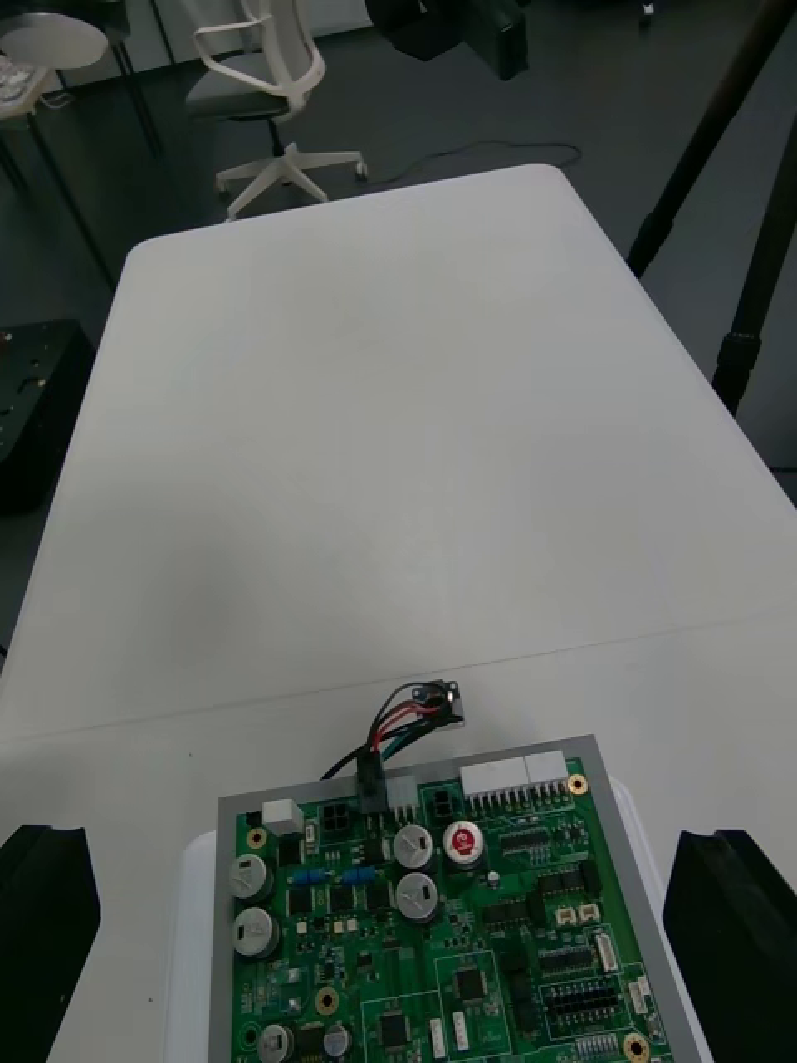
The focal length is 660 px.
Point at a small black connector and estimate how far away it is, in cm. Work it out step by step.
Pixel: (372, 791)
Edge pixels: (368, 751), (373, 812)
Size in pixels = √((373 - 368)² + (812 - 751)²) = 61 px
Physical size ≈ 2.9 cm
Depth = focal length · physical size / size in pixels = 660 · 2.9 / 61 = 31.4 cm
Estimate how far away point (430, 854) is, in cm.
28.7
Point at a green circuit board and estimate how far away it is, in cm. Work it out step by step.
Pixel: (543, 942)
Edge pixels: (268, 911), (626, 911)
Size in pixels = 626 - 268 = 358 px
Physical size ≈ 15.8 cm
Depth = focal length · physical size / size in pixels = 660 · 15.8 / 358 = 29.1 cm
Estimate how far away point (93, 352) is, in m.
2.105
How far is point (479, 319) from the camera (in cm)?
81.8
